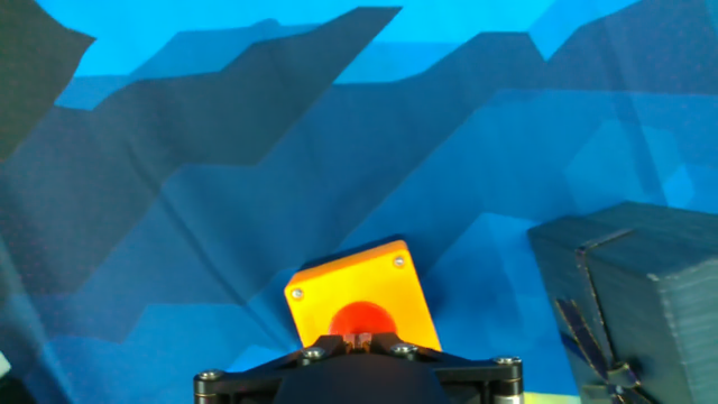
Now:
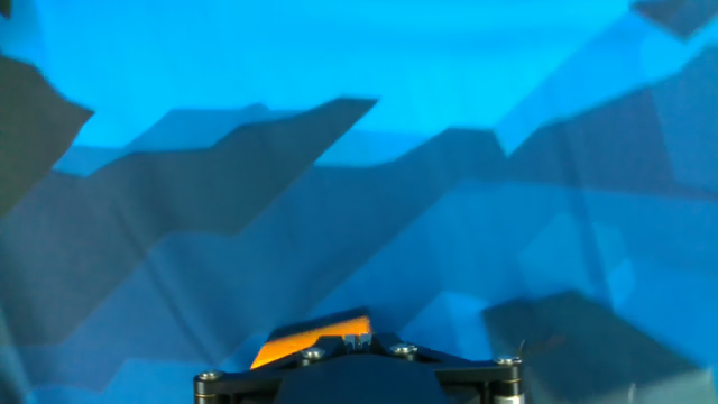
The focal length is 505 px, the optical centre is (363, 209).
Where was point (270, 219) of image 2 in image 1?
[291, 146]
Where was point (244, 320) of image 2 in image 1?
[268, 257]
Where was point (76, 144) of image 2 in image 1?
[78, 75]
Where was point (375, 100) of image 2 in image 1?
[398, 8]
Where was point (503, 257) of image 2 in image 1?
[543, 174]
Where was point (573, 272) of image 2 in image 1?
[621, 185]
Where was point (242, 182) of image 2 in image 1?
[258, 107]
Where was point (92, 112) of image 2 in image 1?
[93, 39]
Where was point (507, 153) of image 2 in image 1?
[545, 58]
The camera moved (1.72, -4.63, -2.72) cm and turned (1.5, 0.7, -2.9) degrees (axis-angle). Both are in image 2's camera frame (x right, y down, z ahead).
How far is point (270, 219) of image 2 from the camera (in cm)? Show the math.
Same point in image 1: (291, 146)
Lens distortion: small
With the camera's turn undone = (291, 146) rotated by (-1.5, -0.7, 2.9) degrees = (288, 156)
Shift in y = 156 - 219 = -63 px
Pixels from centre = 156 - 209 = -53 px
Depth = (focal length · move down - pixels from centre · move ahead) / shift = (505 · (-4.63) - (-53) · (-2.72)) / (-63) = (-2338.15 - 144.16) / (-63) = -2482.31 / (-63) = 39.4 cm
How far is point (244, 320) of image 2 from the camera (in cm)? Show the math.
Same point in image 1: (268, 257)
Lens distortion: small
With the camera's turn undone = (268, 257) rotated by (-1.5, -0.7, 2.9) degrees = (259, 265)
Shift in y = 265 - 320 = -55 px
Pixels from centre = 265 - 209 = 56 px
Depth = (focal length · move down - pixels from centre · move ahead) / shift = (505 · (-4.63) - 56 · (-2.72)) / (-55) = (-2338.15 - (-152.32)) / (-55) = -2185.83 / (-55) = 39.7 cm
